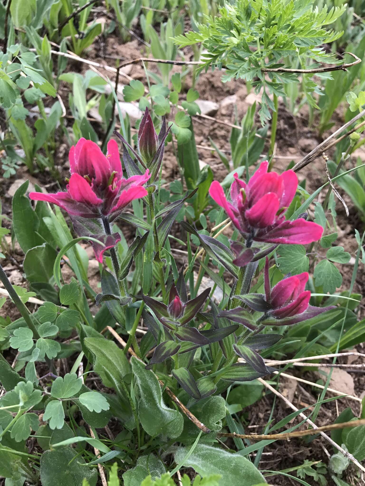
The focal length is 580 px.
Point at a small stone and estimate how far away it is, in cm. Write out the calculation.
Position in the image: (339, 380)
Opposite edges: (319, 367), (354, 390)
Size in the image = √((354 - 319)² + (390 - 367)²) = 42 px
True size ≈ 2.3 cm
Depth = focal length × true size / size in the image = 580 × 2.3 / 42 = 31.8 cm
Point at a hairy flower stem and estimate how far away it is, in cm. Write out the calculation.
Position in the image: (157, 245)
Opposite edges: (148, 191), (165, 301)
Size in the image = √((165 - 148)² + (301 - 191)²) = 111 px
True size ≈ 5.0 cm
Depth = focal length × true size / size in the image = 580 × 5.0 / 111 = 26.1 cm
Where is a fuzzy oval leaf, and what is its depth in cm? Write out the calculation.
Position in the image: (154, 404)
Opposite edges: (132, 357), (171, 437)
Size in the image = √((171 - 132)² + (437 - 357)²) = 89 px
True size ≈ 3.8 cm
Depth = focal length × true size / size in the image = 580 × 3.8 / 89 = 24.8 cm
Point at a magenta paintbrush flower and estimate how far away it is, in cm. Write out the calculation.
Position in the image: (96, 183)
Opposite edges: (29, 195), (149, 174)
Size in the image = √((149 - 29)² + (195 - 174)²) = 122 px
True size ≈ 4.6 cm
Depth = focal length × true size / size in the image = 580 × 4.6 / 122 = 21.9 cm
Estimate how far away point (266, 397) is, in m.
0.309
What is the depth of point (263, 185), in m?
0.209
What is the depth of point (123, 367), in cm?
27.3
